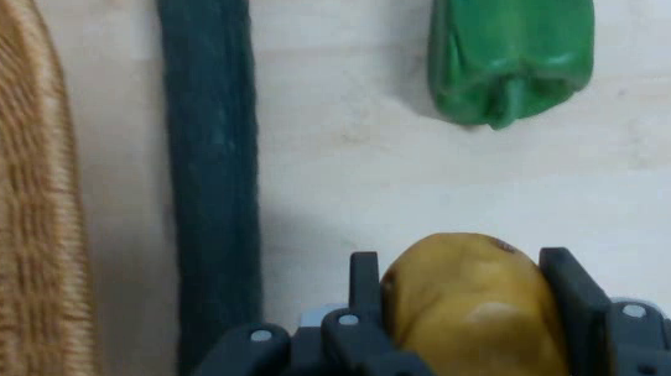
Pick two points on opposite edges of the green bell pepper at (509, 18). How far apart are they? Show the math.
Real size ≈ 6.4 cm
Opposite edges: (431, 16), (594, 21)
Size in pixels = √((594 - 431)² + (21 - 16)²) = 163 px
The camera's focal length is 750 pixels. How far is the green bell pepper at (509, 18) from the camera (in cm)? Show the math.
Distance = focal length × real size / size in pixels = 750 × 6.4 / 163 = 29.4 cm
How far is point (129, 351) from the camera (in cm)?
31.7
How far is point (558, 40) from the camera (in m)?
0.284
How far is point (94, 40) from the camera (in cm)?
33.5
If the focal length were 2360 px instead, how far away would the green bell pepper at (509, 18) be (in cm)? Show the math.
Distance = focal length × real size / size in pixels = 2360 × 6.4 / 163 = 92.7 cm
